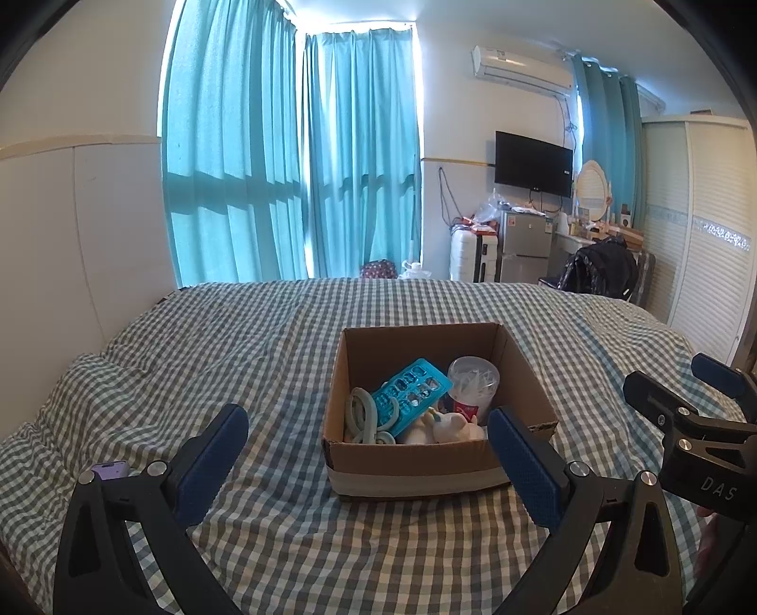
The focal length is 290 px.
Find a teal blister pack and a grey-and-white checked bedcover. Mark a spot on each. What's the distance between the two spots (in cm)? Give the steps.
Teal blister pack: at (419, 385), depth ≈ 31.7 cm
Grey-and-white checked bedcover: at (279, 541), depth ≈ 21.4 cm
Difference across the image ≈ 20.1 cm
Depth difference = 31.7 - 21.4 = 10.3 cm
Straight-line distance = √(difference across the image² + depth difference²) = √(20.1² + 10.3²) = 22.6 cm
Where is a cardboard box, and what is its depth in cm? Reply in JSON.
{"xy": [369, 355], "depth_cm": 38.9}
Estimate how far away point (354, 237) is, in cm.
237.5
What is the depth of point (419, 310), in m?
0.595
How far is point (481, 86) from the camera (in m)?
1.575
